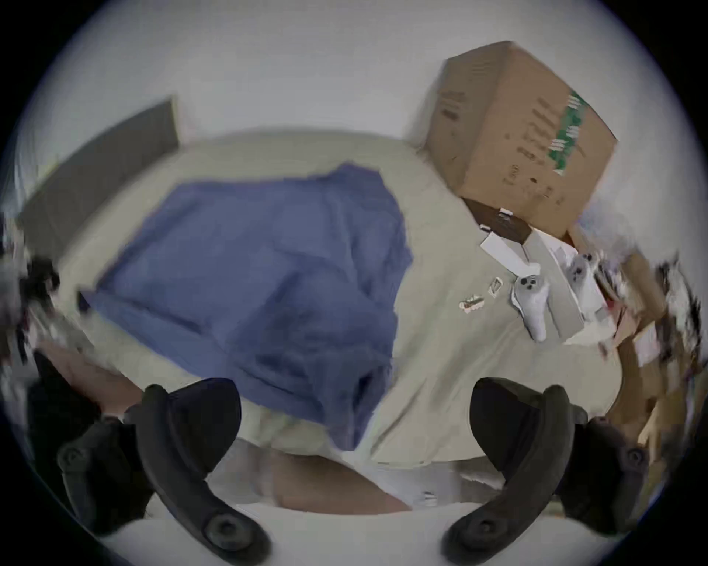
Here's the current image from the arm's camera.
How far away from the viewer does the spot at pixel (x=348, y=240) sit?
approximately 33.3cm
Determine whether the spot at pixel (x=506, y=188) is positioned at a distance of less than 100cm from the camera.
yes
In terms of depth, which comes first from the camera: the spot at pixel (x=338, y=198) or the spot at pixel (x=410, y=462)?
the spot at pixel (x=410, y=462)
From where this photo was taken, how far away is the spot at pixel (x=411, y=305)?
approximately 28.3cm
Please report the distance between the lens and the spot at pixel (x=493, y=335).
approximately 26.2cm
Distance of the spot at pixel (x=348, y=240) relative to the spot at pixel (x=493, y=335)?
approximately 27.2cm
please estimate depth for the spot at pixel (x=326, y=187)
approximately 42.1cm
